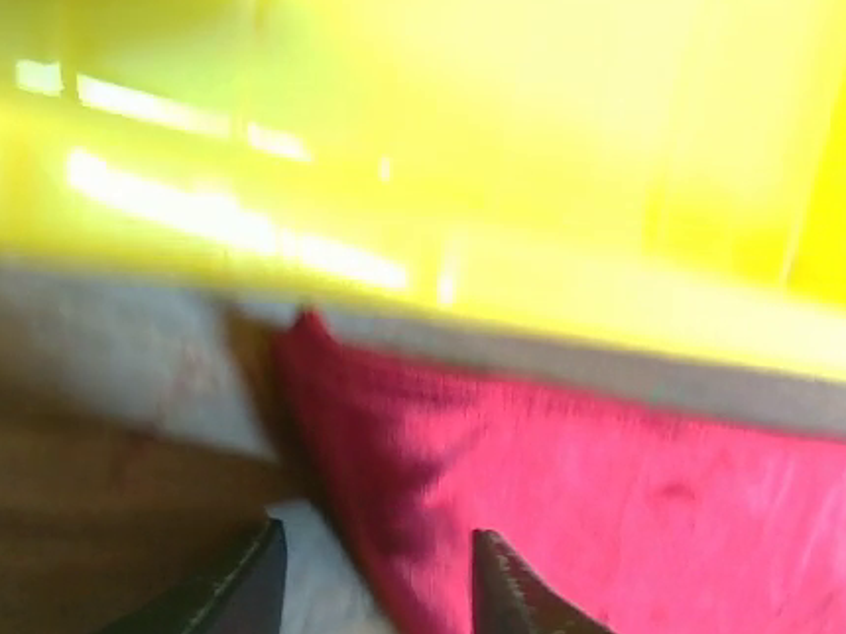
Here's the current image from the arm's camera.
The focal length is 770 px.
Q: Forward distance along the gripper's axis, fingertips to the red cloth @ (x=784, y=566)? Give it in cm. Tell me briefly.
A: 6.3 cm.
Q: Which direction, left or right, aligns the end effector with the red cloth? Tell me briefly.
A: I'm going with right.
